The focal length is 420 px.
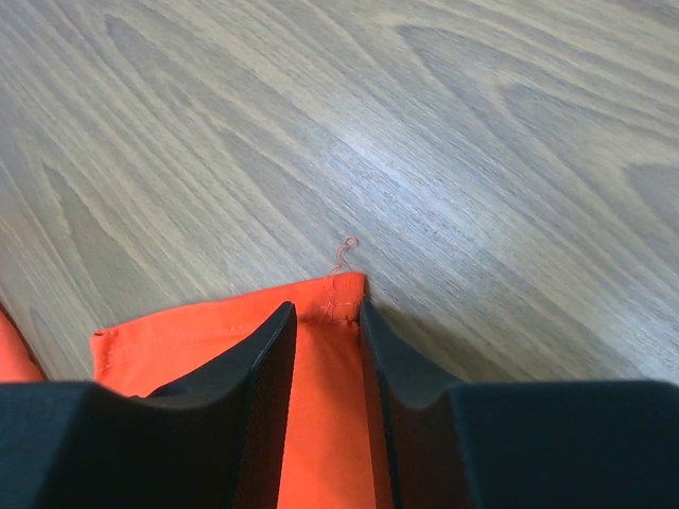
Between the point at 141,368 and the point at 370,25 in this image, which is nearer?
the point at 370,25

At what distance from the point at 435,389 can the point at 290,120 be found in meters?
0.130

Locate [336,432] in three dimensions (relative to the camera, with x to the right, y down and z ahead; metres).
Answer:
(-0.002, 0.063, 0.150)

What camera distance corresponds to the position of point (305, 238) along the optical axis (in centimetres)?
16.5

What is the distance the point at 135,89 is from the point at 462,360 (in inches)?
8.01

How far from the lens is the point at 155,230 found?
0.203 m

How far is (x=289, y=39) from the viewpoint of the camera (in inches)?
6.74

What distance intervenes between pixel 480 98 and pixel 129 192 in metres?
0.172

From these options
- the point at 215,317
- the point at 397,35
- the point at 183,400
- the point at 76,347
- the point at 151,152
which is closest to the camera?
the point at 183,400

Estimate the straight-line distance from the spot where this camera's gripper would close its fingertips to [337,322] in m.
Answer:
0.008

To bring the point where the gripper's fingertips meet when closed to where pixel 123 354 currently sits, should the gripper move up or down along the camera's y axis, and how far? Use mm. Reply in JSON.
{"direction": "down", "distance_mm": 29}

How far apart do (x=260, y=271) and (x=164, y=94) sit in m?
0.105

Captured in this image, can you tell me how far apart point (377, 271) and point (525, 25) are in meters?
0.093

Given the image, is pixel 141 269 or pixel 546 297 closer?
pixel 546 297

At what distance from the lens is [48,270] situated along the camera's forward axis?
24.2 centimetres

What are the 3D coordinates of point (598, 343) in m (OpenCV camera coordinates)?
(0.074, 0.025, 0.119)

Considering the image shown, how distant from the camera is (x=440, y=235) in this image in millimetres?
141

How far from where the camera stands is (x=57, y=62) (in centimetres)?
24.6

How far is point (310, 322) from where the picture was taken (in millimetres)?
159

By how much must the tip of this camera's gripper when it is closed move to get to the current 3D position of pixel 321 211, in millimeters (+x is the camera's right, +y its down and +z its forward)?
(-2, -37, 13)

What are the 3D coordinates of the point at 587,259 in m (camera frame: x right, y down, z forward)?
(0.072, 0.000, 0.121)

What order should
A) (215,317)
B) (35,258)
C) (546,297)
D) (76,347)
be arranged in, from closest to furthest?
(546,297)
(215,317)
(76,347)
(35,258)

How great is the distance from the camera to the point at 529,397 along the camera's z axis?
0.033 meters

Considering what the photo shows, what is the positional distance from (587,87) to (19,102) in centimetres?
31.4

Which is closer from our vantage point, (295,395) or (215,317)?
(295,395)

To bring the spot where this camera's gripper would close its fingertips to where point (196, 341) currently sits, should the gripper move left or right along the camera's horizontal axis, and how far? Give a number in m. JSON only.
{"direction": "left", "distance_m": 0.059}

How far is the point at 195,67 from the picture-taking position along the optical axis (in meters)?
0.195
